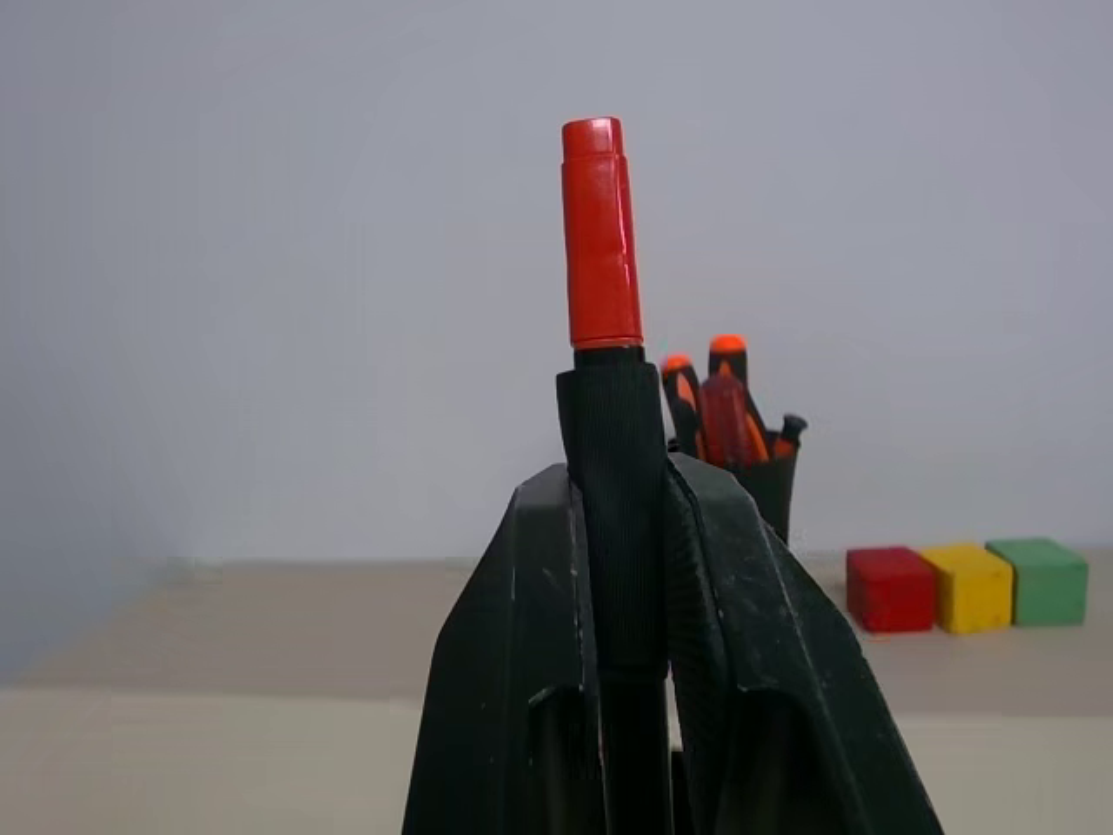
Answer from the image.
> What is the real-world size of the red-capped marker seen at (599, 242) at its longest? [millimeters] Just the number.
34
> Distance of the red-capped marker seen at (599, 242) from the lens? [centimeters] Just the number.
9.8
